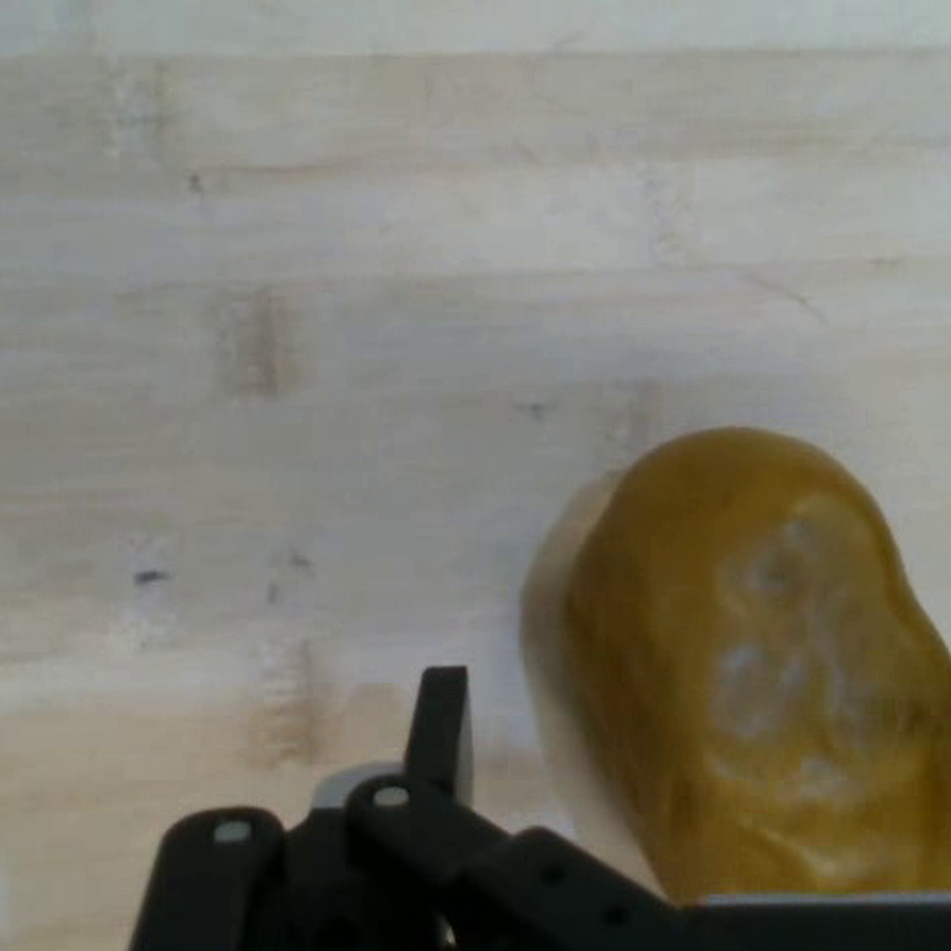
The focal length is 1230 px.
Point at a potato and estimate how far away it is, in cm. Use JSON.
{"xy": [777, 720], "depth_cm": 19.5}
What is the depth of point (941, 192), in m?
0.274
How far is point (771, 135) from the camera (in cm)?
27.0
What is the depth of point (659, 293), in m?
0.260
